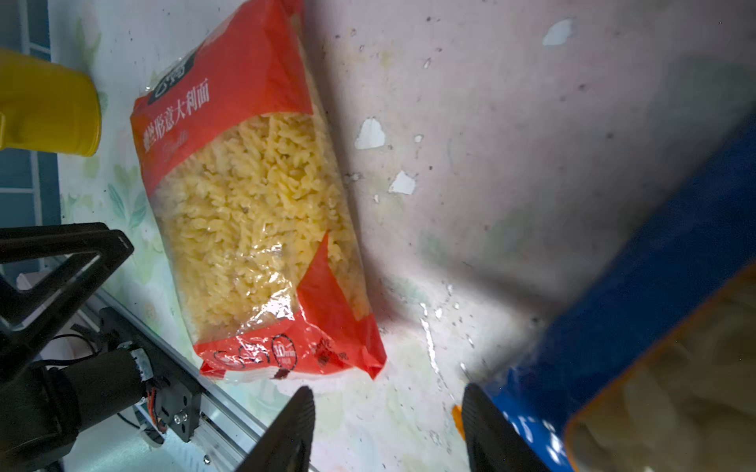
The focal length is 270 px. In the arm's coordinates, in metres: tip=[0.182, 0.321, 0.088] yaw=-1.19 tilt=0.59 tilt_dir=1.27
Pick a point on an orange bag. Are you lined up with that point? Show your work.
Orange bag: pixel (242, 177)
Spot straight below the gripper: (436, 322)
Gap right in the image ≈ -0.100 m
Gap up in the image ≈ 0.079 m
Image right, in the arm's axes = (cos(yaw), sin(yaw)) = (cos(-1.19), sin(-1.19)) = (0.372, -0.928)
Image up, in the arm's axes = (-sin(yaw), cos(yaw)) = (0.928, 0.372)
Move = gap right * image right + gap up * image up = -0.100 * (0.372, -0.928) + 0.079 * (0.928, 0.372) = (0.036, 0.122) m
New position = tip + move = (0.182, 0.321) + (0.036, 0.122) = (0.218, 0.443) m
Distance to move = sqrt(0.036^2 + 0.122^2) = 0.127 m
Lined up (within 0.02 m)? 0.127 >= 0.02, so no
